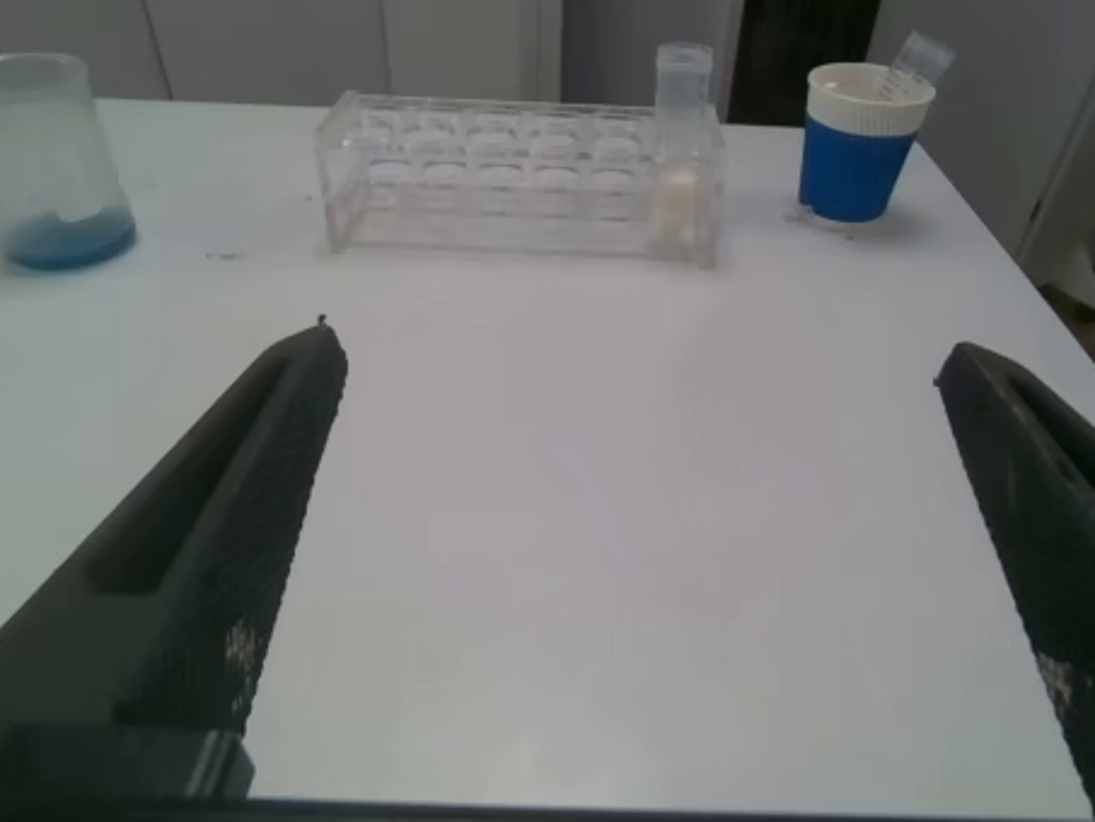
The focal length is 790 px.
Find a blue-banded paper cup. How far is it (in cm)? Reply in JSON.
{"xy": [859, 134], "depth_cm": 47.8}
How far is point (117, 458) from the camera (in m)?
0.342
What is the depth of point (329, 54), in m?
1.336
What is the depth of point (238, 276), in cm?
45.9
